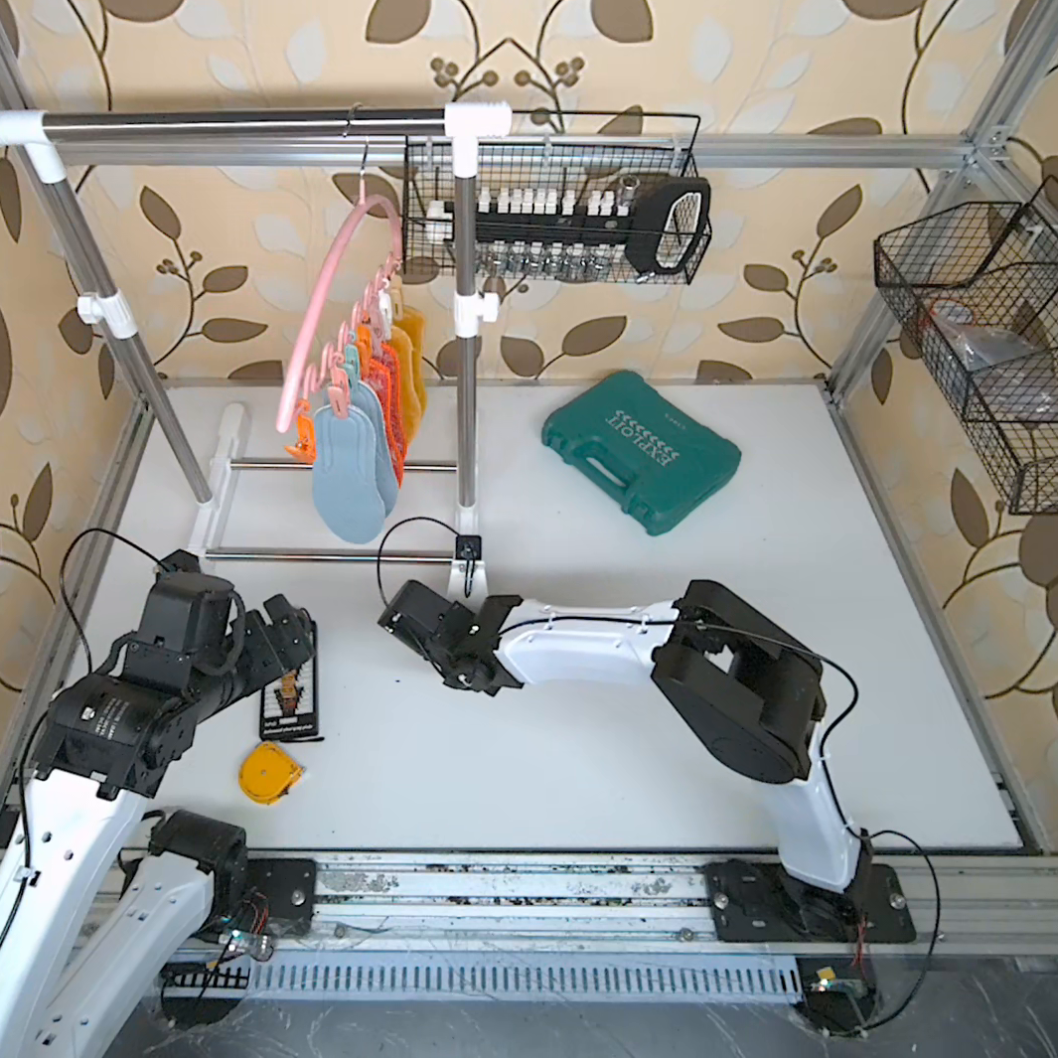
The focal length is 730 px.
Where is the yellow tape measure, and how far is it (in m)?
(266, 775), 0.824 m
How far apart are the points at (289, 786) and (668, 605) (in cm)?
50.8
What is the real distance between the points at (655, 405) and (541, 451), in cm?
19.3
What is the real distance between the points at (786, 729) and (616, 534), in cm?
54.1
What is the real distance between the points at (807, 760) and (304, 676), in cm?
57.0
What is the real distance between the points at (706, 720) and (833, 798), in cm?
17.0
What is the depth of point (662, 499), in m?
1.030
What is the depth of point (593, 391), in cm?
116.3
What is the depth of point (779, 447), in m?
1.134
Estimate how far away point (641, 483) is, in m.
1.038
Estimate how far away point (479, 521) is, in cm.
103.0
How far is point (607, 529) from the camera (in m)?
1.052
